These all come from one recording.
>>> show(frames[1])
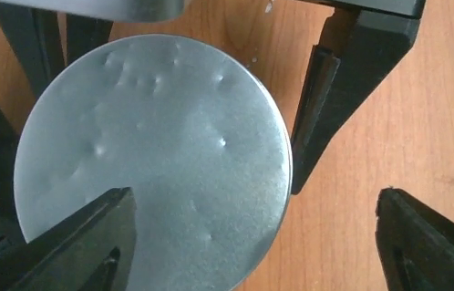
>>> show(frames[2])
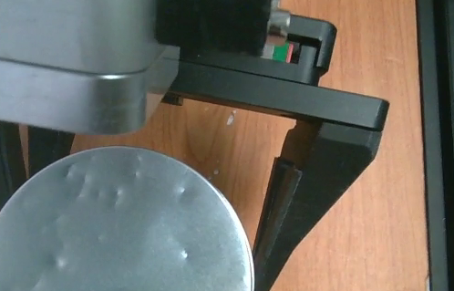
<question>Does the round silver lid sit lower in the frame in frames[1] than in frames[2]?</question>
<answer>no</answer>
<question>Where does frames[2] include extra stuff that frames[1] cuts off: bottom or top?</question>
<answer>top</answer>
